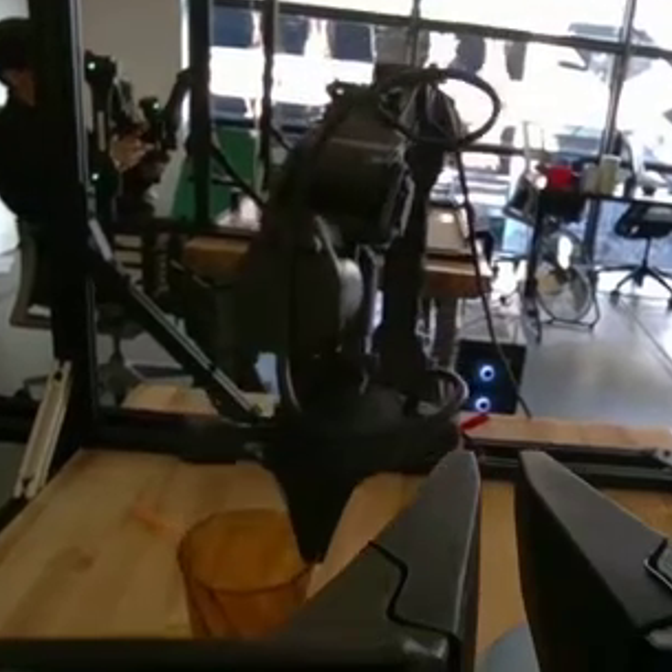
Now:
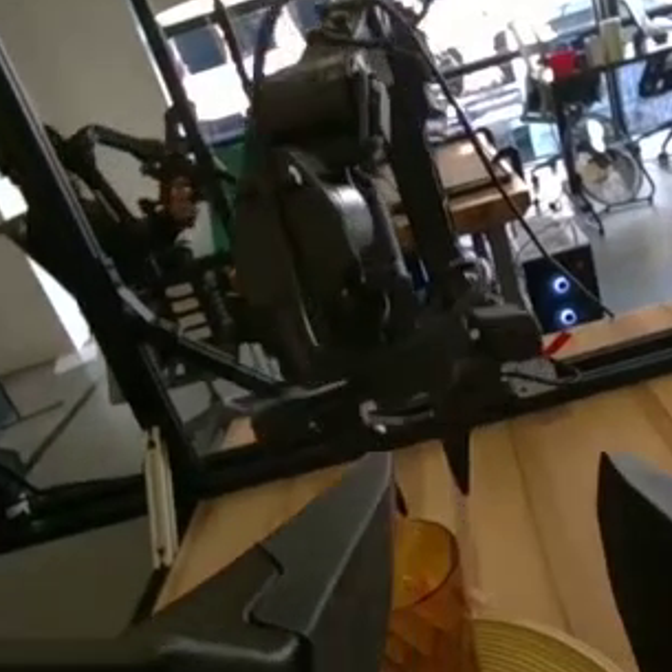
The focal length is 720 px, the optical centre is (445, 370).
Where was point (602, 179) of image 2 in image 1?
[556, 293]
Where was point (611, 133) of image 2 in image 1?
[578, 254]
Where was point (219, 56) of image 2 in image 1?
[247, 40]
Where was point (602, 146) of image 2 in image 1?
[566, 263]
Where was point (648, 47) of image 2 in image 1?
[636, 194]
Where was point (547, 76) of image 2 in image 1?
[540, 182]
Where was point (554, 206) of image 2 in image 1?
[504, 299]
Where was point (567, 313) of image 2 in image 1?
[482, 401]
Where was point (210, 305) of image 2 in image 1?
[152, 266]
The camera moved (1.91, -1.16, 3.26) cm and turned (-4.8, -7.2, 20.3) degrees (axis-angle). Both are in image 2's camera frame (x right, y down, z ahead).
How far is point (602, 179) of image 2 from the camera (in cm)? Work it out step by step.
In image 1: (556, 293)
Lens distortion: small
Without the rotation = (556, 293) rotated by (4.8, 7.2, -20.3) degrees = (605, 178)
Disparity in x = 605 - 602 = 3 px, too small to triangulate
Estimated depth ≈ 392.3 cm
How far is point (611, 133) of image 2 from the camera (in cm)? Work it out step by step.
In image 1: (578, 254)
Lens distortion: small
Without the rotation = (578, 254) rotated by (4.8, 7.2, -20.3) degrees = (614, 131)
Disparity in x = 614 - 611 = 3 px, too small to triangulate
Estimated depth ≈ 396.6 cm
